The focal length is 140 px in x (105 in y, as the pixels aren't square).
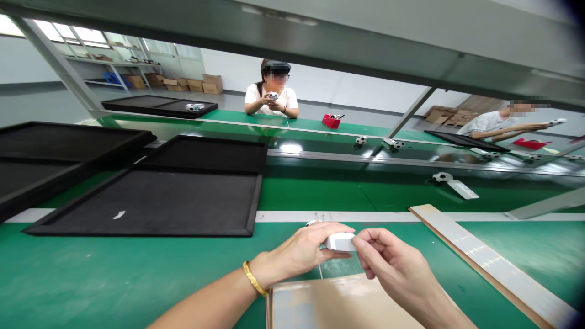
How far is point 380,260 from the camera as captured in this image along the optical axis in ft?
0.58

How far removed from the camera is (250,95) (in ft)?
3.81

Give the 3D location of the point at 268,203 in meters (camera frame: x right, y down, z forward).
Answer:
(-0.075, 0.186, 0.538)

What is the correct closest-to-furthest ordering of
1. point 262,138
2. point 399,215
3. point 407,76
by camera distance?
1. point 399,215
2. point 407,76
3. point 262,138

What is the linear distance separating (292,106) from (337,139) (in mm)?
567

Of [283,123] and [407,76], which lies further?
[283,123]

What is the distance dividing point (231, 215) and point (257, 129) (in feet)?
3.49

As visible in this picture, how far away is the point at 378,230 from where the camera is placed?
20.1cm

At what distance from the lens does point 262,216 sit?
1.310 ft

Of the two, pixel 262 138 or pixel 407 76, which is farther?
pixel 262 138

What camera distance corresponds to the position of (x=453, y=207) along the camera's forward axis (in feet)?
1.97

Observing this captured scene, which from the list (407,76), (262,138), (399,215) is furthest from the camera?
(262,138)

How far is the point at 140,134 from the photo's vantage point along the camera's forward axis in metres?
0.60

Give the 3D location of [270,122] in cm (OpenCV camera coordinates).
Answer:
(-17.1, -51.0, 129.7)

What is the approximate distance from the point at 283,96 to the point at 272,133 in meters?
0.43

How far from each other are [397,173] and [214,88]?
227.94 inches

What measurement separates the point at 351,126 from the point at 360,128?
100 mm

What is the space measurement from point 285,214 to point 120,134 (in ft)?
2.62

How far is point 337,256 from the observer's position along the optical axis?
0.748 ft

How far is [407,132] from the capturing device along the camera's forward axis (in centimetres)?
157.0

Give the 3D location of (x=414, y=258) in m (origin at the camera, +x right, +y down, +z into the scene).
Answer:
(0.141, 0.139, 0.162)

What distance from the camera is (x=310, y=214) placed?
1.397ft
